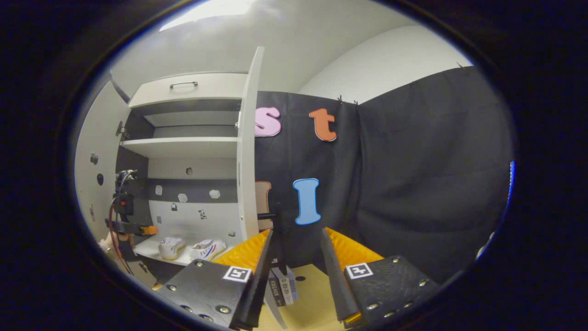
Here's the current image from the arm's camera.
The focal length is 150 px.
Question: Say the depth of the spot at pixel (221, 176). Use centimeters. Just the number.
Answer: 65.3

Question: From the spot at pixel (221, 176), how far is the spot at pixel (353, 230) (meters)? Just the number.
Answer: 0.898

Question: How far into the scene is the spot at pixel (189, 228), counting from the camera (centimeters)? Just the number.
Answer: 53.9

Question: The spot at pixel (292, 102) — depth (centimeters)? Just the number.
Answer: 95.3

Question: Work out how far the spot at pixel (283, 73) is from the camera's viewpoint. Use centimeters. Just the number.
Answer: 184.8

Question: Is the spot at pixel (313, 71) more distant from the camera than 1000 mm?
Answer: yes

